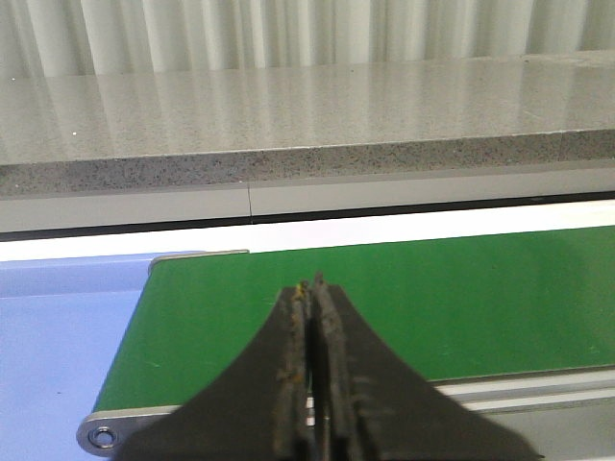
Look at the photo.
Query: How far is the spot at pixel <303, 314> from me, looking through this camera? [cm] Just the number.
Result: 10.5
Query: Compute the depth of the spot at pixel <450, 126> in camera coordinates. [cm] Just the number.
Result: 59.8
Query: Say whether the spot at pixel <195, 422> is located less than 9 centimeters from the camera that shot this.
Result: yes
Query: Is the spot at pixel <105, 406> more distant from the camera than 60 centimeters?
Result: no
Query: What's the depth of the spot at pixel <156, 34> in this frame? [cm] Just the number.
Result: 102.7
